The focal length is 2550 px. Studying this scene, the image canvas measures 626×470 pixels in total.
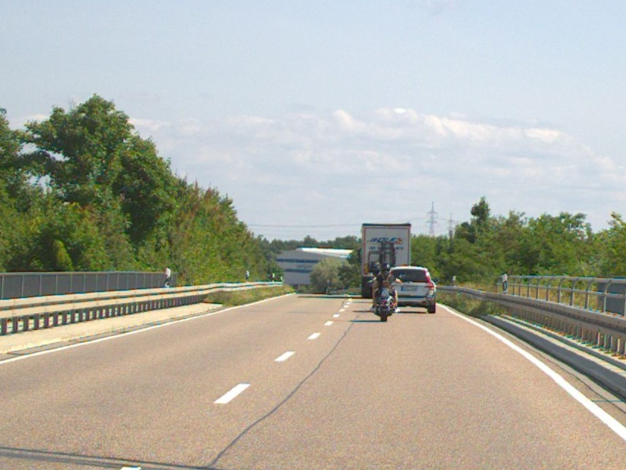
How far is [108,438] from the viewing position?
2187 cm

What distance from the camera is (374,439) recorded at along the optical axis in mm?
22020

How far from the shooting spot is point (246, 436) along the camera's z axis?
72.8 ft

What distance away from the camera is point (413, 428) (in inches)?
933

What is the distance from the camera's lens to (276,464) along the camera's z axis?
1914 centimetres

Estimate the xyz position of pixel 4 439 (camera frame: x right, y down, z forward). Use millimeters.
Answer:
(-2586, 1709, 21531)

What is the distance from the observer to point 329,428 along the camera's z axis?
2344 cm

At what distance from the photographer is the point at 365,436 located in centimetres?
2233

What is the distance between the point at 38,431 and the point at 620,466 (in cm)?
589

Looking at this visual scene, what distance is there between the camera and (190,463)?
19.1m

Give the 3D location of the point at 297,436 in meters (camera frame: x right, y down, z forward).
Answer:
(-0.14, 1.75, 22.25)

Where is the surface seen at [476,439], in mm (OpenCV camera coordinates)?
(1408, 1765, 22032)

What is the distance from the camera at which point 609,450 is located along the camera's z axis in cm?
2100
